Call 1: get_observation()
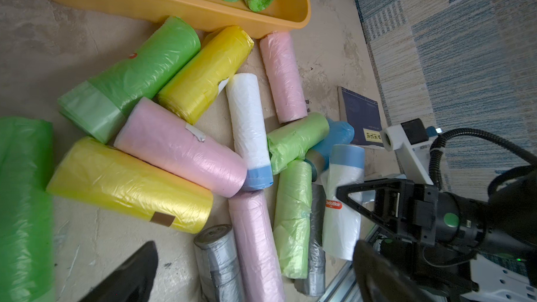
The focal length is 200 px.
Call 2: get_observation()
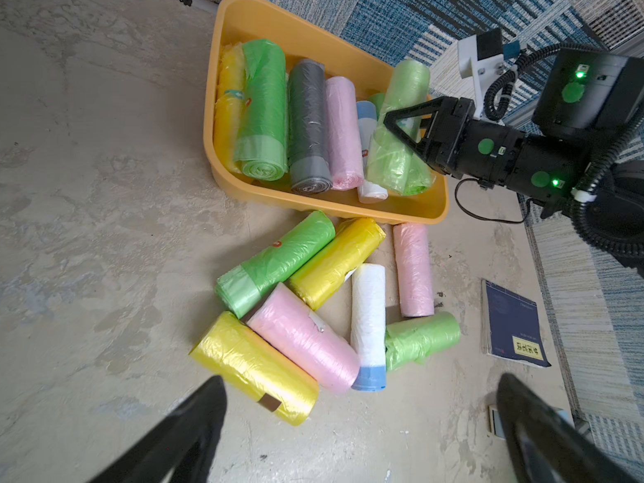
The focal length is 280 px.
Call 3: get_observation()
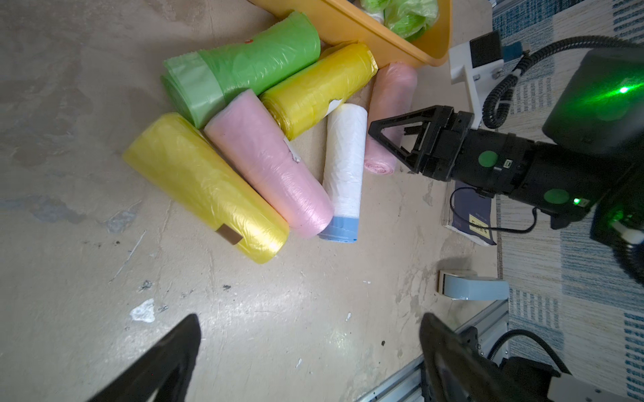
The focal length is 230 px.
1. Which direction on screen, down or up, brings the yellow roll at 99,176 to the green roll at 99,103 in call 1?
Up
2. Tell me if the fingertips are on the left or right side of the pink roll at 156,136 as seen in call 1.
Right
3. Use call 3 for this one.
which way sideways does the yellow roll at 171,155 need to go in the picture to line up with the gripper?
Right
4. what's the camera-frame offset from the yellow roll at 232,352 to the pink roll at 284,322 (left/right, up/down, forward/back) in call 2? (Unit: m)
0.041 m right; 0.017 m up; 0.027 m forward
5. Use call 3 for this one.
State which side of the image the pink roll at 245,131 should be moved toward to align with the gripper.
Right
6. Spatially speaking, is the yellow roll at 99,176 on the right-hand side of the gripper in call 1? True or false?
False
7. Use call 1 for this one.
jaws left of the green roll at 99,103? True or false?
False
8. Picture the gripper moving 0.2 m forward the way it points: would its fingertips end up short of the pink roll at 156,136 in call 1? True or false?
False
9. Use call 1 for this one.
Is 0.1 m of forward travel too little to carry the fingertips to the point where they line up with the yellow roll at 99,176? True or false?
False
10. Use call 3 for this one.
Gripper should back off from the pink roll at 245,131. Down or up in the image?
Down
